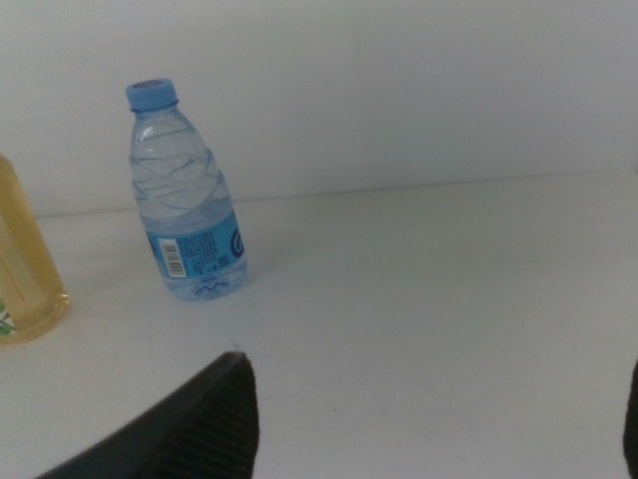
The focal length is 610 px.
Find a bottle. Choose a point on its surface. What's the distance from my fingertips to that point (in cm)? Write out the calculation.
Where the fingertips would meet: at (438, 403), depth ~ 11.9 cm
Bottle: at (180, 183), depth ~ 43.9 cm
Ahead = object depth - fingertip depth = 43.9 - 11.9 = 32.0 cm
Right of the fingertips ~ -16.5 cm
Down from the fingertips ~ -7.2 cm
Distance = sqrt(ahead**2 + right**2 + down**2) = sqrt(32.0**2 + (-16.5)**2 + (-7.2)**2) = 36.7 cm
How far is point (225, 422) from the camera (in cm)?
10.1
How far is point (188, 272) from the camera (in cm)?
46.3
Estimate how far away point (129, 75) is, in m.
0.586
